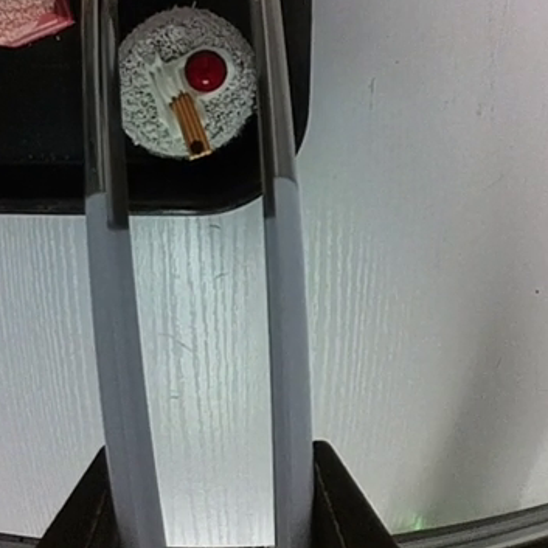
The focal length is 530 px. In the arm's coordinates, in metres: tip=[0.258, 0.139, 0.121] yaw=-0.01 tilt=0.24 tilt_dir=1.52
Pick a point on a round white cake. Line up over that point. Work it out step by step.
Round white cake: pixel (157, 50)
Going straight down, the gripper lands at: (212, 257)
Offset right in the picture ≈ -0.018 m
Offset up in the picture ≈ 0.082 m
Picture right, in the arm's axes = (cos(yaw), sin(yaw)) = (cos(-0.01), sin(-0.01)) = (1.000, -0.010)
Picture up, in the arm's axes = (-sin(yaw), cos(yaw)) = (0.010, 1.000)
Move = offset right * picture right + offset up * picture up = -0.018 * (1.000, -0.010) + 0.082 * (0.010, 1.000) = (-0.017, 0.082) m
Goal = tip + move = (0.258, 0.139) + (-0.017, 0.082) = (0.241, 0.221) m
Length of the move = sqrt((-0.017)^2 + 0.082^2) = 0.084 m
Lined up before the move (within 0.02 m)? 0.084 >= 0.02, so no
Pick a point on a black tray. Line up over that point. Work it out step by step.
Black tray: pixel (11, 159)
Going straight down, the gripper lands at: (212, 257)
Offset right in the picture ≈ -0.081 m
Offset up in the picture ≈ 0.043 m
Picture right, in the arm's axes = (cos(yaw), sin(yaw)) = (cos(-0.01), sin(-0.01)) = (1.000, -0.010)
Picture up, in the arm's axes = (-sin(yaw), cos(yaw)) = (0.010, 1.000)
Move = offset right * picture right + offset up * picture up = -0.081 * (1.000, -0.010) + 0.043 * (0.010, 1.000) = (-0.081, 0.044) m
Goal = tip + move = (0.258, 0.139) + (-0.081, 0.044) = (0.177, 0.183) m
Length of the move = sqrt((-0.081)^2 + 0.044^2) = 0.092 m
Lined up before the move (within 0.02 m)? 0.092 >= 0.02, so no
